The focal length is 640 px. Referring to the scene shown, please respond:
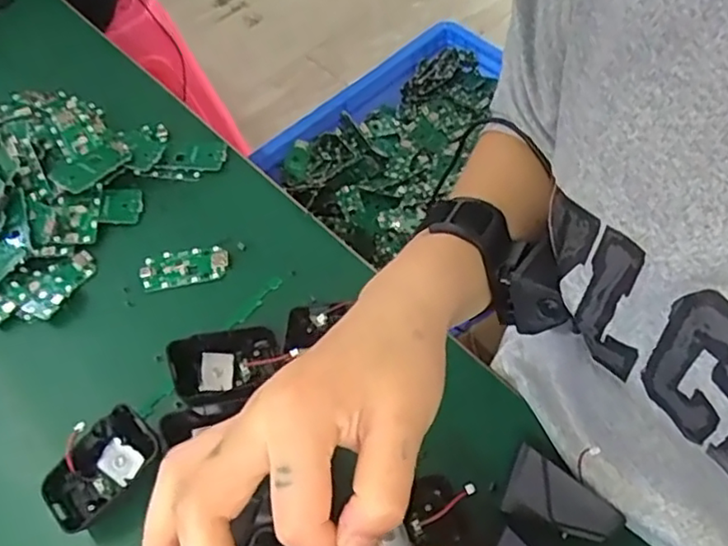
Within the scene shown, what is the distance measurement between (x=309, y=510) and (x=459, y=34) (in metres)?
0.914

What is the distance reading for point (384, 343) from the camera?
0.259 metres

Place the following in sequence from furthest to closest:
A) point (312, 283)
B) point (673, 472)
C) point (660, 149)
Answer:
point (312, 283)
point (673, 472)
point (660, 149)

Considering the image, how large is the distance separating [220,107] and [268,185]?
829mm

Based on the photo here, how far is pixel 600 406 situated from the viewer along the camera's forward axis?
0.362 metres

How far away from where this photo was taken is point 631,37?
9.15 inches

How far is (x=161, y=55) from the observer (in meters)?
1.188

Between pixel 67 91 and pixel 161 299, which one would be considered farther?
pixel 67 91

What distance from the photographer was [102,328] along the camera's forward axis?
476 mm

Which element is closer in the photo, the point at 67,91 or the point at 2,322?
the point at 2,322

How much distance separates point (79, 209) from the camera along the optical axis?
523 millimetres

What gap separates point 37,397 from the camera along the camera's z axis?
448 mm

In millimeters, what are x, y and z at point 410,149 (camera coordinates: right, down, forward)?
(70, -181, 940)

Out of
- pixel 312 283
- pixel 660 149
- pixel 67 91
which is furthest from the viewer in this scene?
pixel 67 91

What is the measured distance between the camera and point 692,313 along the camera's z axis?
9.41 inches

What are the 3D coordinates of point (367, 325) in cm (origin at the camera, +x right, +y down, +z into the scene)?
(0.2, 2.2, 26.8)

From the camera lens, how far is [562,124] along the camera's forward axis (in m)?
0.297

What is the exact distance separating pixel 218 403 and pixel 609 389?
233 mm

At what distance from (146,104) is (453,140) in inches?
18.70

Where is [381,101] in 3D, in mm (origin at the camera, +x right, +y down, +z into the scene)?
(28, -264, 992)

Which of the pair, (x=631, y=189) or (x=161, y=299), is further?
(x=161, y=299)

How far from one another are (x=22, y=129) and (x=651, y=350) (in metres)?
0.531

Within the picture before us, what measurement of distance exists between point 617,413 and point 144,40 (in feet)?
3.533
